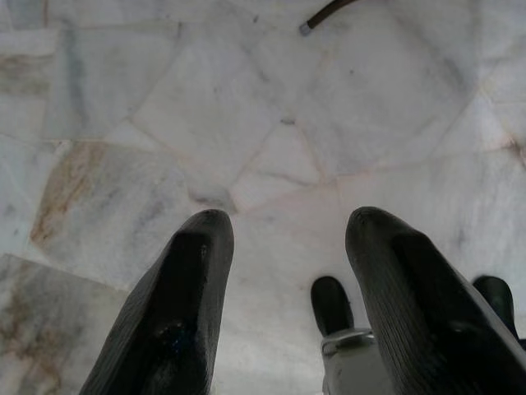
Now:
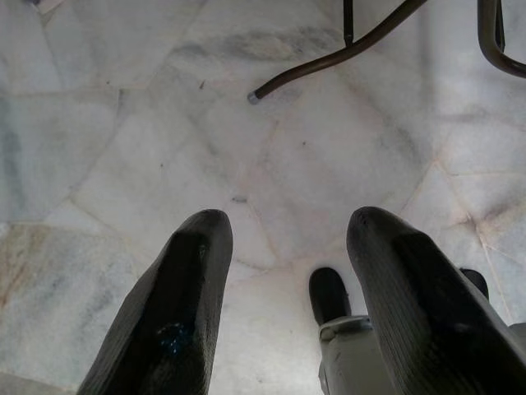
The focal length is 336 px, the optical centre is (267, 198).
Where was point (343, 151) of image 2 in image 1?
[390, 79]
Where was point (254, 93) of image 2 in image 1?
[306, 23]
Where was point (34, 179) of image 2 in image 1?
[96, 102]
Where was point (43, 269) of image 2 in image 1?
[101, 181]
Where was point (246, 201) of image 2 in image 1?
[294, 123]
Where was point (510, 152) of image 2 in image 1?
out of view
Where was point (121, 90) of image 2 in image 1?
[179, 23]
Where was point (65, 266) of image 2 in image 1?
[121, 178]
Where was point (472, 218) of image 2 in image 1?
[516, 143]
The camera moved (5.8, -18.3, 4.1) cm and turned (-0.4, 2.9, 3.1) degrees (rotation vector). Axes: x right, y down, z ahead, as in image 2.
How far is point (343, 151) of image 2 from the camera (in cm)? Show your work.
In image 1: (390, 79)
Lens distortion: small
With the camera's turn undone = (390, 79) rotated by (0.4, -2.9, -3.1) degrees = (365, 72)
Parallax in y = 72 − 151 = -79 px
Pixels from centre = 72 − 198 = -126 px
Depth = (focal length × move down − pixels from centre × move ahead) ÷ parallax = (336 × (-18.3) − (-126) × 4.1) ÷ (-79) = (-6148.8 − (-516.6)) ÷ (-79) = -5632.2 ÷ (-79) = 71.3 cm
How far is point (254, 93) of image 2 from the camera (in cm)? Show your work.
In image 1: (306, 23)
Lens distortion: small
With the camera's turn undone = (306, 23) rotated by (0.4, -2.9, -3.1) degrees = (279, 19)
Parallax in y = 19 − 93 = -74 px
Pixels from centre = 19 − 198 = -179 px
Depth = (focal length × move down − pixels from centre × move ahead) ÷ parallax = (336 × (-18.3) − (-179) × 4.1) ÷ (-74) = (-6148.8 − (-733.9)) ÷ (-74) = -5414.9 ÷ (-74) = 73.2 cm
